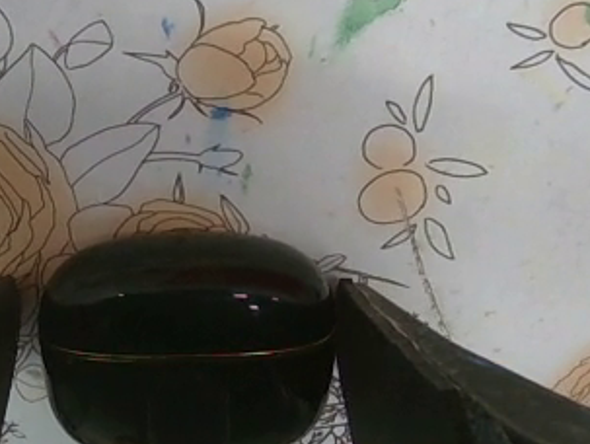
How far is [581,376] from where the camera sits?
172 mm

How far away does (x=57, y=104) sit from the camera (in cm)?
12.9

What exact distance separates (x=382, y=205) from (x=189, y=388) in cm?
4.9

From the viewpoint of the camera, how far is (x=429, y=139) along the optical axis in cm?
14.2

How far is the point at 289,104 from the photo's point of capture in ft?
0.443

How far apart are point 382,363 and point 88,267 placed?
0.171 feet

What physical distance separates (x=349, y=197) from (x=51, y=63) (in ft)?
0.194

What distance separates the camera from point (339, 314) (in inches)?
5.83

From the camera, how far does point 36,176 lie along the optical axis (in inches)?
5.29

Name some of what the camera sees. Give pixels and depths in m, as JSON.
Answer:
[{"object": "charging case", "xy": [187, 345], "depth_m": 0.129}]

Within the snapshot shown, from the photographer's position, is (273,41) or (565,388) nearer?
(273,41)

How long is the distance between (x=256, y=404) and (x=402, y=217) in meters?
0.044

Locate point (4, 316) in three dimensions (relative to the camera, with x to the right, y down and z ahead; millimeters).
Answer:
(-54, 18, 136)

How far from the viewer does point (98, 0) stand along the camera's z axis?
0.122 m

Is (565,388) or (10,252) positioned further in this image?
(565,388)

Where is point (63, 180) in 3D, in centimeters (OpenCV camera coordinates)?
(-4.2, -0.8, 13.6)

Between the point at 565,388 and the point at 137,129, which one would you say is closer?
the point at 137,129

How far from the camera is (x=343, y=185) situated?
0.471 feet
